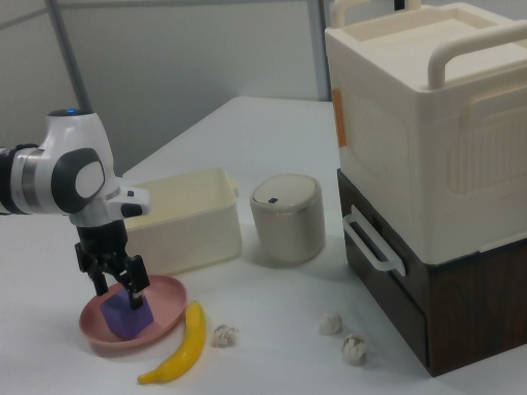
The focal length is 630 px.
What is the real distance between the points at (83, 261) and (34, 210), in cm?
22.4
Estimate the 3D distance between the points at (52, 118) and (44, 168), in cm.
10.0
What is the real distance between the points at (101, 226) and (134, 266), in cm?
8.6
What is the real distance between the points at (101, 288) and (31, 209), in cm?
27.1
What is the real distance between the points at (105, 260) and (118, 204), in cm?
12.1
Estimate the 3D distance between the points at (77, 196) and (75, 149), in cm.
7.1
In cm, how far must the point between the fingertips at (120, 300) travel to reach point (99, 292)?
4.6
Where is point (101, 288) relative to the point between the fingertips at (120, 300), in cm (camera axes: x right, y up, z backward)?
-4.0, 1.9, -1.4
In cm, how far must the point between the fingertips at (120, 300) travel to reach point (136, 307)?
4.9
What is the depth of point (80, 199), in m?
0.904
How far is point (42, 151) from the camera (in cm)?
89.5
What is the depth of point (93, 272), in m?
1.101
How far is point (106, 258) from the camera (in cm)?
106.9
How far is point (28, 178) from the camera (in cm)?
87.6
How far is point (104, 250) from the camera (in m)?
1.036
